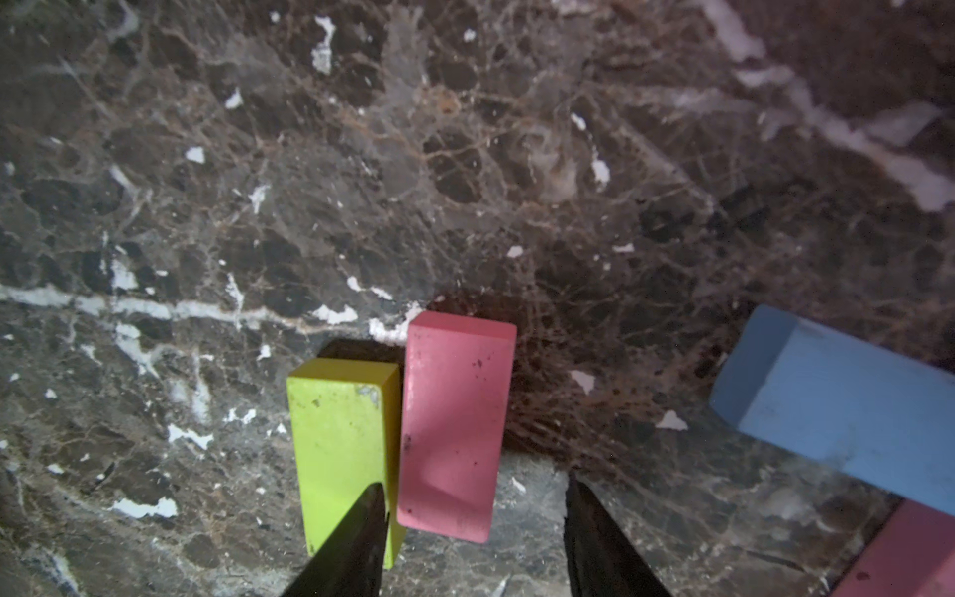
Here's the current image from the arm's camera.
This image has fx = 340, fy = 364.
Suppose the robot picks up the lime green block at (343, 394), then the light blue block at (811, 390). Which way does its hand move between the picks, left or right?
right

Is the light blue block at (811, 390) more or less of a hazard to an arm working on the right side of the view than to one on the left?
more

